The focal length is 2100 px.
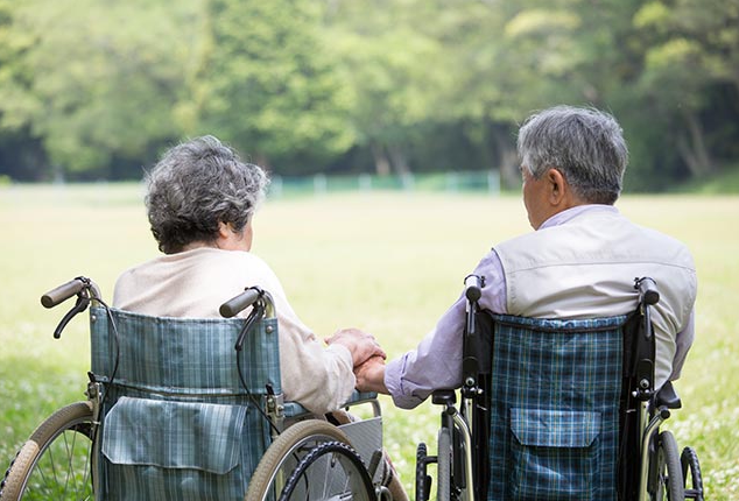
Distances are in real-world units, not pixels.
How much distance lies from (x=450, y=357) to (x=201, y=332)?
591mm

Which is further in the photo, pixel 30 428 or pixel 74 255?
pixel 74 255

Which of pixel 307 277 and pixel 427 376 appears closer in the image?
pixel 427 376

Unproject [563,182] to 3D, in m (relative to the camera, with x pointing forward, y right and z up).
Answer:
(4.48, 0.41, 0.15)

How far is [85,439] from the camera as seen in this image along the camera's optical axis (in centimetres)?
929

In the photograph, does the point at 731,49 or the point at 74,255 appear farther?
the point at 731,49

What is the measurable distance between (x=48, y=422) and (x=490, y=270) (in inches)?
41.8

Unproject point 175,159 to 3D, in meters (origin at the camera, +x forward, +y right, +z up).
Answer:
(4.61, -0.43, 0.20)

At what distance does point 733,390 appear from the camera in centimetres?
1119

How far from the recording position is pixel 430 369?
4539 millimetres

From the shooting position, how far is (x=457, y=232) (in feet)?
137

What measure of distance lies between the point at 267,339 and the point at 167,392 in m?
0.30

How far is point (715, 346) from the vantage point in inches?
574

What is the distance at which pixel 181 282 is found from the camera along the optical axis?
4570 mm

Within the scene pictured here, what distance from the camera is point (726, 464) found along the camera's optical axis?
7.75m

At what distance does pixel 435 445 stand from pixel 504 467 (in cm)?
455

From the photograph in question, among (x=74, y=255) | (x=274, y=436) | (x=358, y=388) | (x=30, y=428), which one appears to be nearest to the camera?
(x=274, y=436)

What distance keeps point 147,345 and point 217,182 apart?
423 millimetres

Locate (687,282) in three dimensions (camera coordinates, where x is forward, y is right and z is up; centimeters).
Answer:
(442, 67, -7)

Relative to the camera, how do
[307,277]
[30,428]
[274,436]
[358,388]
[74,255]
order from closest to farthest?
1. [274,436]
2. [358,388]
3. [30,428]
4. [307,277]
5. [74,255]

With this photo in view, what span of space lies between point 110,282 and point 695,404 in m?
17.0

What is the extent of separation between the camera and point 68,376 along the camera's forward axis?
13156 mm

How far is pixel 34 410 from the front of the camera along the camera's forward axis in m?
10.4
